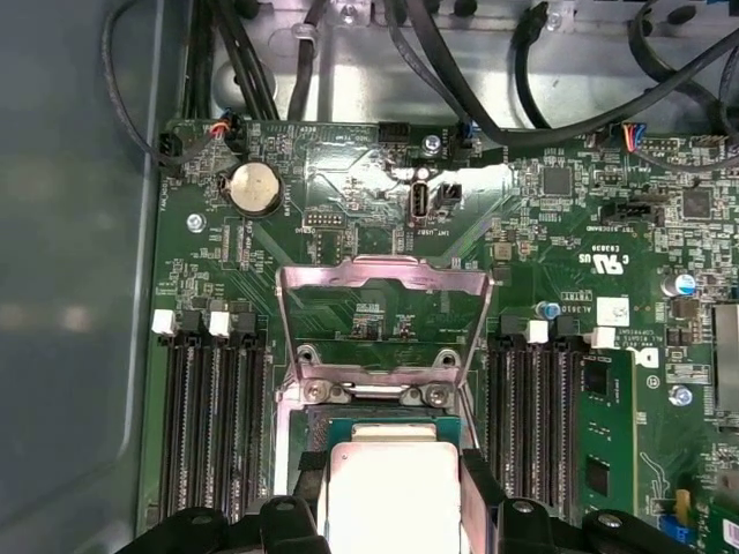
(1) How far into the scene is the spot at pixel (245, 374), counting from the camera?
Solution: about 17.7 cm
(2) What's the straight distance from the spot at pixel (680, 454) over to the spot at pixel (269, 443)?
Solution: about 16.1 cm
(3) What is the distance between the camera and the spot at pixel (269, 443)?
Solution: about 17.6 cm
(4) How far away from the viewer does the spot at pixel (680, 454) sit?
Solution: about 17.8 cm
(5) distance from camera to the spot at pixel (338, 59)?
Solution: about 20.7 cm
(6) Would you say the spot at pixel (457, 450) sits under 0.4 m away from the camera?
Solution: yes
